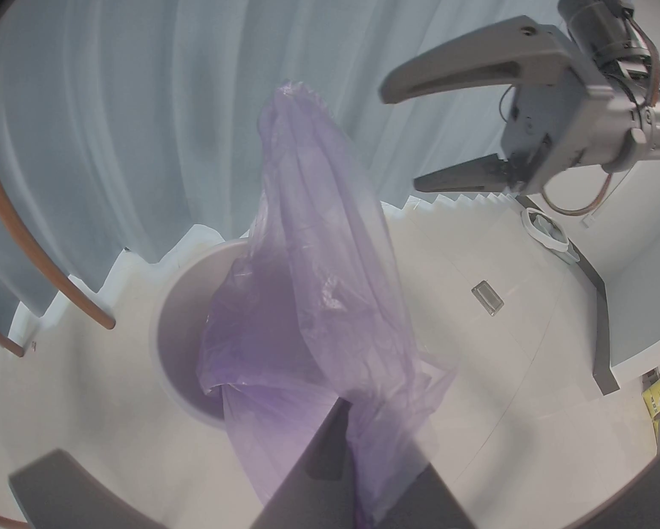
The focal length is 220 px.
(1) How much more remote from the camera is the spot at pixel x=416, y=120 than the spot at pixel x=165, y=351?
Solution: 15.2 in
(2) distance the spot at pixel x=416, y=120 and the spot at pixel x=165, y=351
Solution: 30.4 in
(3) What's nearer the camera in this picture, the spot at pixel x=482, y=425 or the spot at pixel x=492, y=210?
Solution: The spot at pixel x=482, y=425
(4) Between the spot at pixel x=482, y=425 and the spot at pixel x=492, y=210, what's the distance?
Solution: 50.0 in
(5) Looking at this photo, what's the depth of the spot at pixel x=181, y=135?
Solution: 14.6 in
